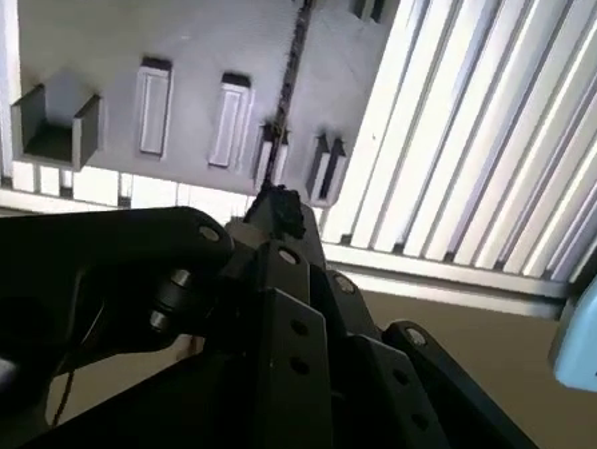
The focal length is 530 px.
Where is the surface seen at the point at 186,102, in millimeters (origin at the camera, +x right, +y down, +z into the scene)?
(-68, -73, 316)

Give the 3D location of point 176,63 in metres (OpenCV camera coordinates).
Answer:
(-0.071, -0.093, 0.305)

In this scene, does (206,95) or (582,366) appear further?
(582,366)

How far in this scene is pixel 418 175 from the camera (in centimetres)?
36.2

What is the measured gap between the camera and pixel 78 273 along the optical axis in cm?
8.1

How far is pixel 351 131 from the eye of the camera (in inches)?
13.17

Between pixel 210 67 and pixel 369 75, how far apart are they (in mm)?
94

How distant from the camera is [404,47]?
0.32 meters

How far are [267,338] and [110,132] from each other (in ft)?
0.90

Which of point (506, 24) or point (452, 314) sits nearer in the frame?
point (506, 24)

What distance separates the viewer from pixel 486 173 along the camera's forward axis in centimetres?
36.9

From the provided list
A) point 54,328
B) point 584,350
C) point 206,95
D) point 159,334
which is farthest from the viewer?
point 584,350

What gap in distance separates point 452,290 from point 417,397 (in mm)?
339

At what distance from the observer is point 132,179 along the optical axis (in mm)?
349

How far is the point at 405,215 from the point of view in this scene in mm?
380

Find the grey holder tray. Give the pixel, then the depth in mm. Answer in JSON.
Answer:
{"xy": [188, 30], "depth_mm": 297}

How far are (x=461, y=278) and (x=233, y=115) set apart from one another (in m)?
0.21

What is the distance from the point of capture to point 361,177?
1.186 feet
